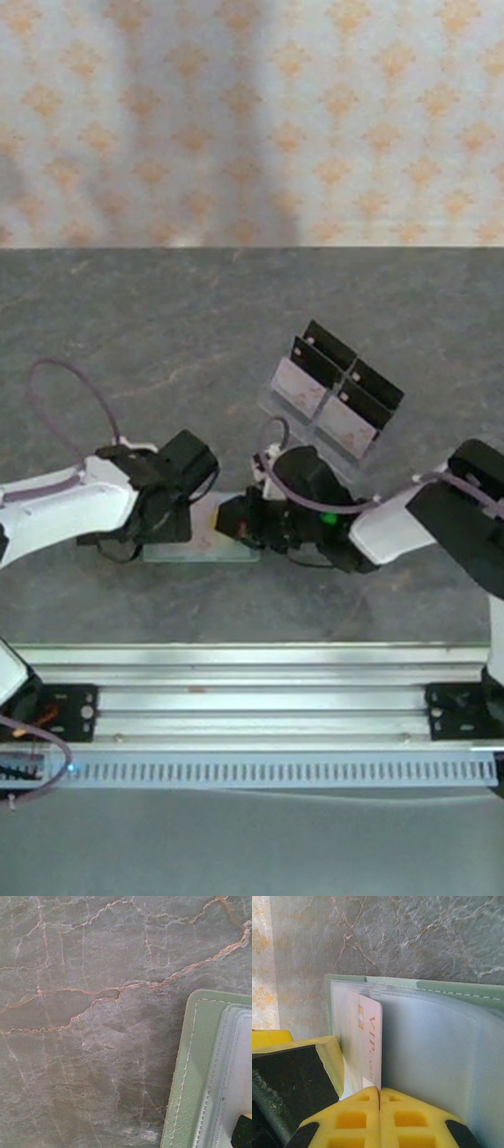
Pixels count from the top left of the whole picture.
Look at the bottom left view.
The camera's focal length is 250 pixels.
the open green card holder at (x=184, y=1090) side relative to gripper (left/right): right
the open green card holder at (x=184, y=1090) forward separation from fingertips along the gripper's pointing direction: 1.0 centimeters
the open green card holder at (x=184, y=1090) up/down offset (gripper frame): up by 1.0 centimeters
